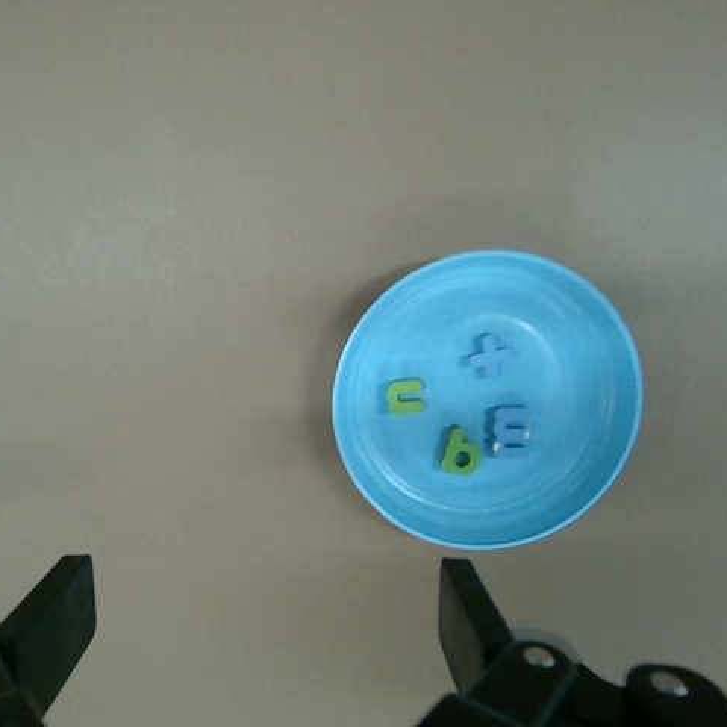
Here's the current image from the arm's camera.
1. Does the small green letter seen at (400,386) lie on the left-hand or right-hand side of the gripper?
right
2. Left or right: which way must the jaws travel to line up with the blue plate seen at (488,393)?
right
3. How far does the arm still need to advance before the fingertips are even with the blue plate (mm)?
241mm
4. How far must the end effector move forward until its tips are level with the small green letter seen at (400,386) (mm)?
234mm
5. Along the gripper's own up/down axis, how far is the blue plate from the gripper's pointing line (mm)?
up 26mm
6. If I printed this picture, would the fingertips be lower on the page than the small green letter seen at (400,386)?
yes
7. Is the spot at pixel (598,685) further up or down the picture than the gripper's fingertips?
down
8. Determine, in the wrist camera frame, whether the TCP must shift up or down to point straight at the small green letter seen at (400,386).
up
